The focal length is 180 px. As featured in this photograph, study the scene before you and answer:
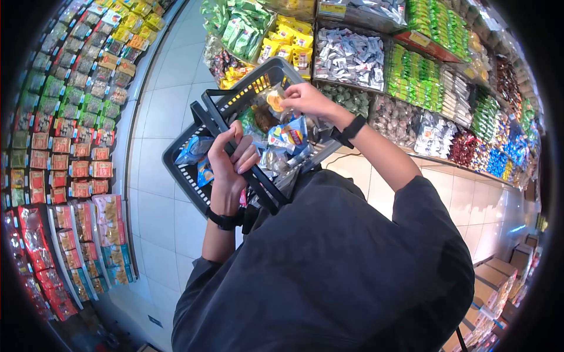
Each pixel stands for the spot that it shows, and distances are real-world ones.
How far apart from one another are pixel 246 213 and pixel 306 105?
26.3cm

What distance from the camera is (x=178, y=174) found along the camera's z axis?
0.518 meters

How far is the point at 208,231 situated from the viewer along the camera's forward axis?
0.371 m

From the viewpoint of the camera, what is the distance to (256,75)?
46.6cm

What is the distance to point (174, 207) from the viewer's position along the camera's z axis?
157.2 centimetres

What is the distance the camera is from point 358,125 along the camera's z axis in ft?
1.097

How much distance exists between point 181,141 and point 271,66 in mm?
354

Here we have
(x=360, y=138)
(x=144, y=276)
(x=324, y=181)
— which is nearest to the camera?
(x=360, y=138)

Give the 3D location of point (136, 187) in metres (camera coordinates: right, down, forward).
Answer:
(-1.573, 0.129, 1.587)

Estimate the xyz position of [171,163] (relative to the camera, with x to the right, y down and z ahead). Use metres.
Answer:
(-0.338, -0.040, 0.511)

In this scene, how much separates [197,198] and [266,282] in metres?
0.396

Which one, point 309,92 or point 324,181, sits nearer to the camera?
point 309,92

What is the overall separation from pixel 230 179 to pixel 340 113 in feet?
0.849

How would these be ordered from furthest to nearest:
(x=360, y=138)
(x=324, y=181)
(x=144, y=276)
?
(x=144, y=276) → (x=324, y=181) → (x=360, y=138)

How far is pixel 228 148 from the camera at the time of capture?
0.341m

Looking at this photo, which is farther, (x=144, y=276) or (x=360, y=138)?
(x=144, y=276)

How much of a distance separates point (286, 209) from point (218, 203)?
5.53 inches

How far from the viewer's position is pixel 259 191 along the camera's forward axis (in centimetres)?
36.4

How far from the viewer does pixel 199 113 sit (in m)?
0.338

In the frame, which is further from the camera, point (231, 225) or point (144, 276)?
point (144, 276)

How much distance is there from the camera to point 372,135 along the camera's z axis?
0.322 meters

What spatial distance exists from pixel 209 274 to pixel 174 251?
1726 millimetres

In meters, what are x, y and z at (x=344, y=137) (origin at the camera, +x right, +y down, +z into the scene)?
(0.157, -0.090, 0.389)
